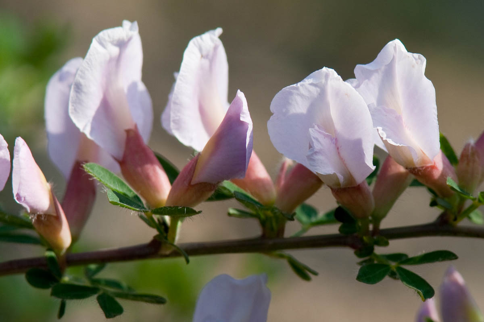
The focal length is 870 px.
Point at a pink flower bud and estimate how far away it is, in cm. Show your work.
Pixel: (38, 198)
Endpoints: (15, 139), (63, 251)
Apparent size = √((63 − 15)² + (251 − 139)²) = 122 px
True size ≈ 1.7 cm
Distance = focal length × true size / apparent size = 870 × 1.7 / 122 = 12.1 cm
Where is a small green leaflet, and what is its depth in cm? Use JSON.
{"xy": [415, 283], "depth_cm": 12.3}
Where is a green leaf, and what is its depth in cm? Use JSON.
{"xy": [111, 180], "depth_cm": 12.4}
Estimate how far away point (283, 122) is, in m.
0.118
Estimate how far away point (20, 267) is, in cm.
13.1
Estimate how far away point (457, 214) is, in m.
0.129
